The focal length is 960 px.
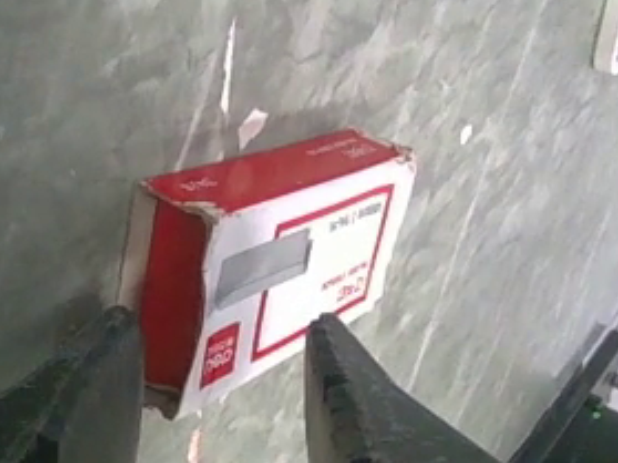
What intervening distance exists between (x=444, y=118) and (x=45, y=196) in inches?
5.62

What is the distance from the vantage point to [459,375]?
14.17 inches

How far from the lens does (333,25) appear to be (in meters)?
0.19

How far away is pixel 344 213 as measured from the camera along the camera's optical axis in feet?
0.60

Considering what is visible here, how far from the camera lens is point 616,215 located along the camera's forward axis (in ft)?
1.70

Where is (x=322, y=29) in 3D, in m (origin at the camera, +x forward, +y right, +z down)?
(0.183, 0.002, -0.039)

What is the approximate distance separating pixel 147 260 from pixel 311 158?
0.04 metres

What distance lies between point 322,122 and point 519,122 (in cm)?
13.2

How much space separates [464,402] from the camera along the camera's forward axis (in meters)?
0.38

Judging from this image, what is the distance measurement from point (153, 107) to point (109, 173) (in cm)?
1.3

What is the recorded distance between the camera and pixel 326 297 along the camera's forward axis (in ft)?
0.62

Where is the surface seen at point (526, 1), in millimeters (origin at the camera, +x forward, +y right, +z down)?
(276, 62, -66)

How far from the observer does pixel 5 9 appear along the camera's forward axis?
0.12 meters

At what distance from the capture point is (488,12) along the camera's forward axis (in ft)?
0.83

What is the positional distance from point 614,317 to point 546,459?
13.4 centimetres

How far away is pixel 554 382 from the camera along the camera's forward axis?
21.05 inches

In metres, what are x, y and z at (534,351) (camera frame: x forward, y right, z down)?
(0.457, 0.105, 0.056)
